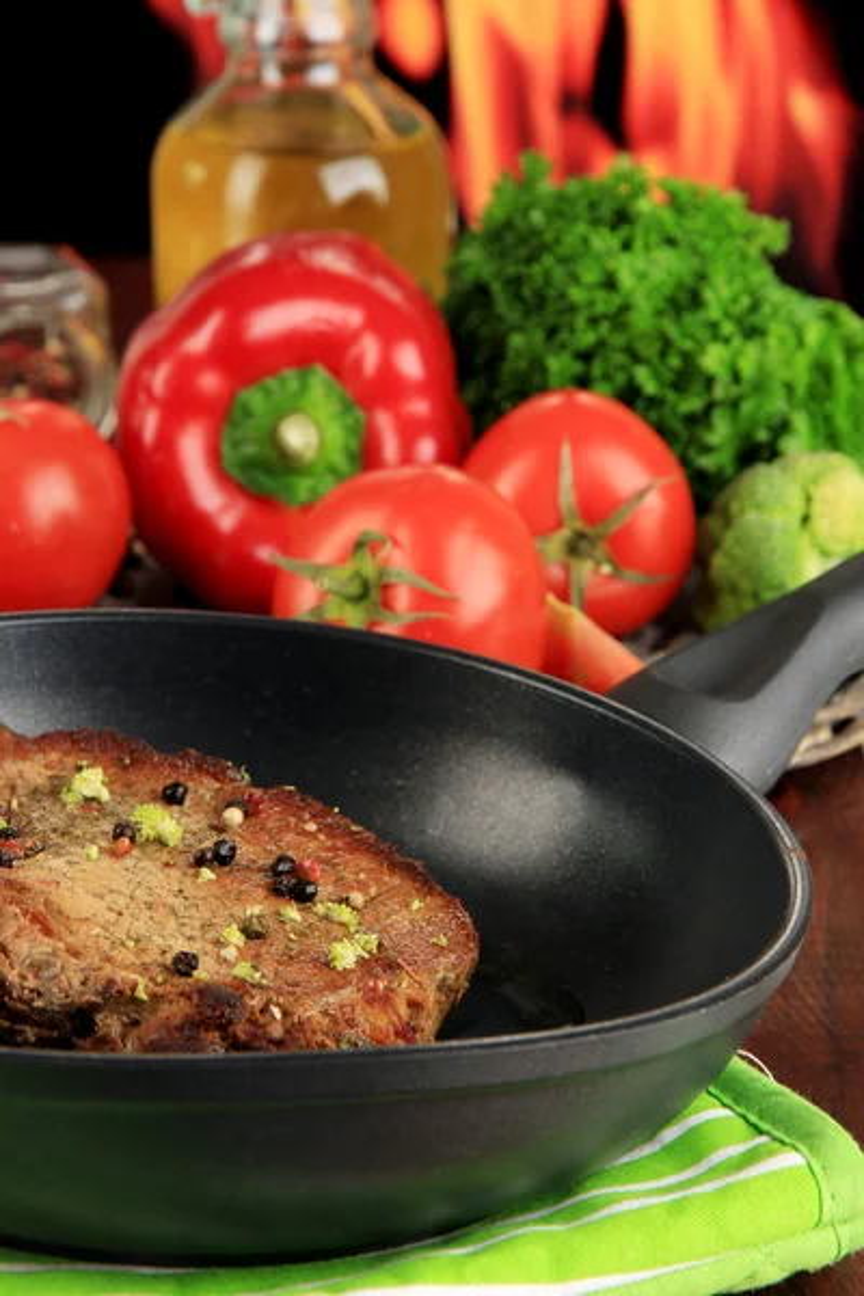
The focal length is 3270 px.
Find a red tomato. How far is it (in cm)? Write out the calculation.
Position in the image: (420, 564)
Opposite edges: (292, 534), (545, 592)
Span in pixels = √((545 − 292)² + (592 − 534)²) = 260 px
Physical span ≈ 5.8 cm
Depth = focal length × physical span / span in pixels = 3270 × 5.8 / 260 = 72.9 cm
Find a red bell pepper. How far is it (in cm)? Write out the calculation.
Position in the image: (277, 400)
Opposite edges: (147, 547), (398, 271)
Span in pixels = √((398 − 147)² + (547 − 271)²) = 373 px
Physical span ≈ 9.3 cm
Depth = focal length × physical span / span in pixels = 3270 × 9.3 / 373 = 81.5 cm
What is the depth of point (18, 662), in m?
0.671
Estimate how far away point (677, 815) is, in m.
0.616
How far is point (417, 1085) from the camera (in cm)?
50.3
